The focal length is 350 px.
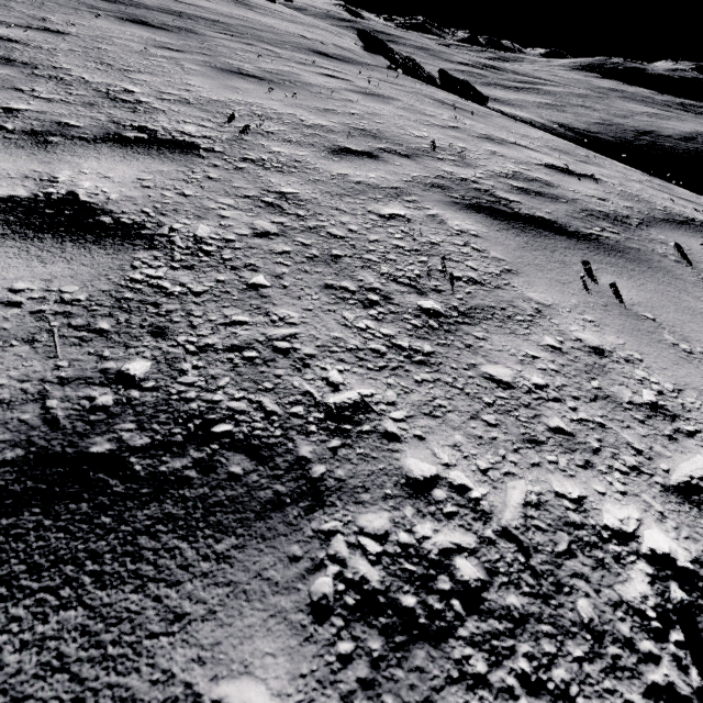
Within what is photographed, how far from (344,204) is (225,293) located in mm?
1013

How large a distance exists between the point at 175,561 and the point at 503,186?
10.0 feet

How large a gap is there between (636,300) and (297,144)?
2331mm

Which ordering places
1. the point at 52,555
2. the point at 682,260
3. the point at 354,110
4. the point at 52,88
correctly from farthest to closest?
the point at 354,110 > the point at 52,88 > the point at 682,260 > the point at 52,555

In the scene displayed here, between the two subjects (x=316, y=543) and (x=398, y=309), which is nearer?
(x=316, y=543)

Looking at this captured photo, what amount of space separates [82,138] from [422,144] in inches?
103

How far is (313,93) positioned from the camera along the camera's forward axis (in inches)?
164

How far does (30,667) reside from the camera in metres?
0.48

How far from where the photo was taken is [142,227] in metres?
1.36

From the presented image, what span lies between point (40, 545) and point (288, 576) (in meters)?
0.41

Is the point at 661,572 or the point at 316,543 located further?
the point at 661,572

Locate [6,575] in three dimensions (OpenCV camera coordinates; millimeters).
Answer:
(-538, 348, 547)

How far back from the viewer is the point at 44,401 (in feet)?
2.52

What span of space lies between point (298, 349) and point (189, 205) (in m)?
1.01

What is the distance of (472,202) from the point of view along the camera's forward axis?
7.51 feet

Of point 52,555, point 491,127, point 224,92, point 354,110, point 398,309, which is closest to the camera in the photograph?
point 52,555

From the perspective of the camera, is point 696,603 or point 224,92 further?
point 224,92

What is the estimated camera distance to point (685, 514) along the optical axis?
845mm

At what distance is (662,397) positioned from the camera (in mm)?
1158

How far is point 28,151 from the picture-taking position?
1.68 metres

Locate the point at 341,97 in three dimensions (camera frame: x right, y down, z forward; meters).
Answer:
(-0.13, -3.14, 4.34)

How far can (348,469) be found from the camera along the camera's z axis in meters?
0.78

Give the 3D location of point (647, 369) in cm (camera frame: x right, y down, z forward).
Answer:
(106, 6, 126)
